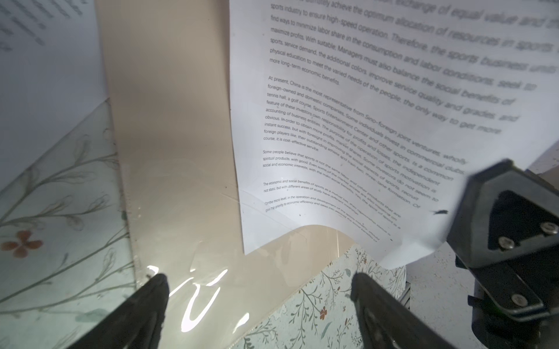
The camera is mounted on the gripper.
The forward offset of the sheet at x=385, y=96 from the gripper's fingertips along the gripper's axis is 6.6 centimeters.
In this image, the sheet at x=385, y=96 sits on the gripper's right.
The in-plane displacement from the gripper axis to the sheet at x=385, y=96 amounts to 7.8 centimeters to the right and 7.4 centimeters up.
